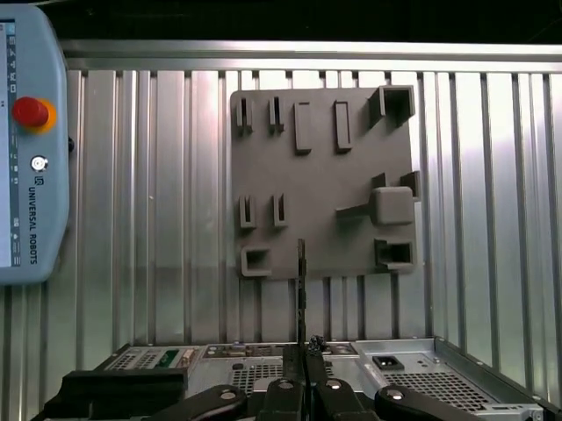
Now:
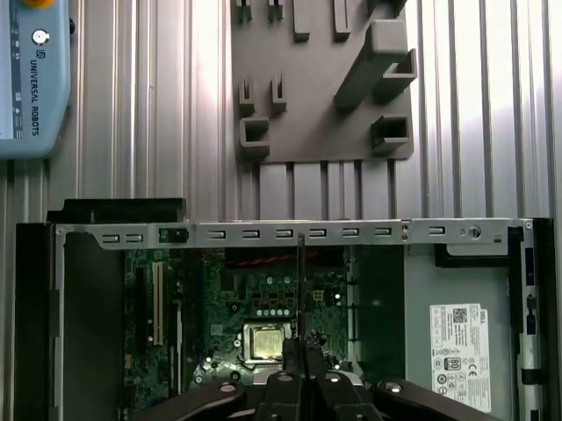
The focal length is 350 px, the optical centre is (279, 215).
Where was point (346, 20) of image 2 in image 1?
[348, 135]
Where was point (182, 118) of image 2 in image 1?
[182, 232]
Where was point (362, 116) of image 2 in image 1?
[364, 231]
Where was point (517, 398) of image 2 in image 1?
out of view
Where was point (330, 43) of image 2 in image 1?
[332, 154]
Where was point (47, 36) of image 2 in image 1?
[46, 162]
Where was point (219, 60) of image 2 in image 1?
[220, 173]
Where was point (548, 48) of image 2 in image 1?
[552, 155]
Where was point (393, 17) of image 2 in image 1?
[396, 126]
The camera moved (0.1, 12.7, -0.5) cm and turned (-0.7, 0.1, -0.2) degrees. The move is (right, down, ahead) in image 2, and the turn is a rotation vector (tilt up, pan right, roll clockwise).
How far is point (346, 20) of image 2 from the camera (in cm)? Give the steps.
In image 1: (348, 135)
Lens distortion: small
Without the rotation = (348, 135) rotated by (0.7, -0.1, 0.2) degrees = (348, 131)
Parallax in y = 131 − 20 = 111 px
Pixels from centre = 131 − 215 = -84 px
Depth = (focal length × move down − pixels from centre × move ahead) / parallax = (350 × 12.7 − (-84) × (-0.5)) / 111 = (4445 − 42) / 111 = 4403 / 111 = 39.7 cm
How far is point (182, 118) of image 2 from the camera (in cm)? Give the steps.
In image 1: (182, 232)
Lens distortion: small
Without the rotation = (182, 232) rotated by (0.7, -0.1, 0.2) degrees = (181, 227)
Parallax in y = 227 − 118 = 109 px
Pixels from centre = 227 − 215 = 12 px
Depth = (focal length × move down − pixels from centre × move ahead) / parallax = (350 × 12.7 − 12 × (-0.5)) / 109 = (4445 − (-6)) / 109 = 4451 / 109 = 40.8 cm
